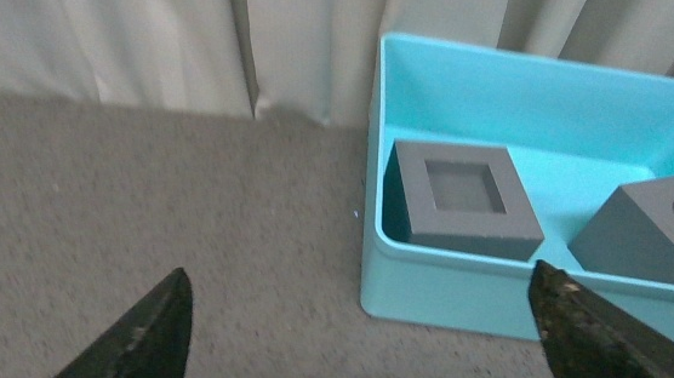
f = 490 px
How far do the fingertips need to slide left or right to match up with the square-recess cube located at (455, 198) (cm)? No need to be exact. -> right 10 cm
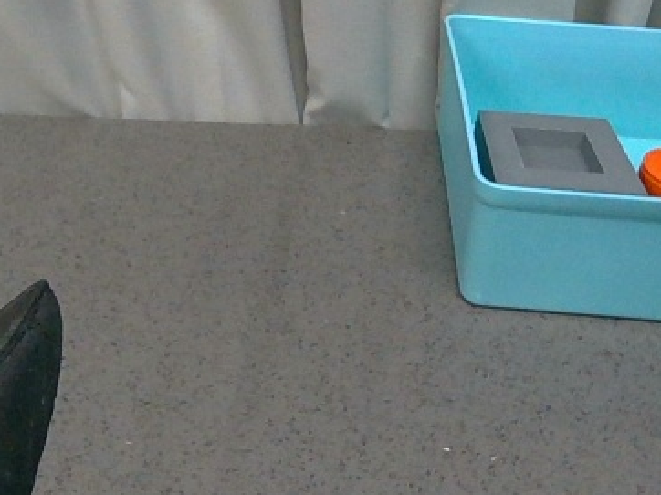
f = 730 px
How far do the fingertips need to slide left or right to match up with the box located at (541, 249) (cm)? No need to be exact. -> right 14 cm
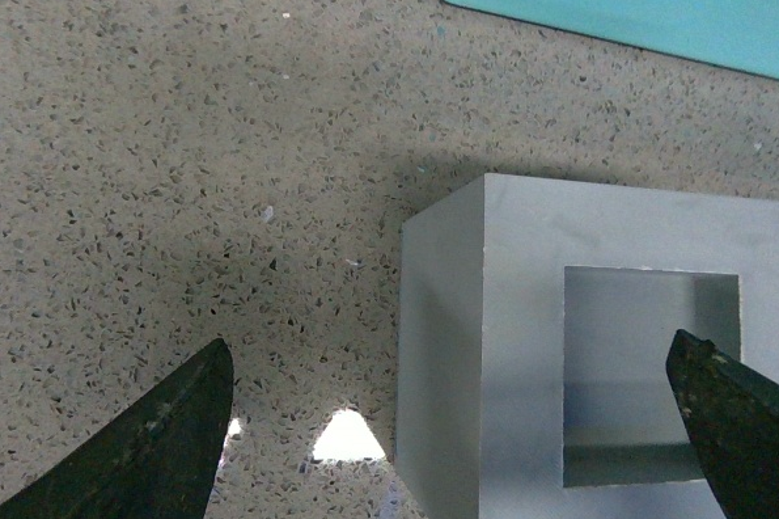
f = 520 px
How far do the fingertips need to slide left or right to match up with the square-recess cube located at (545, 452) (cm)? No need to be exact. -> right 2 cm
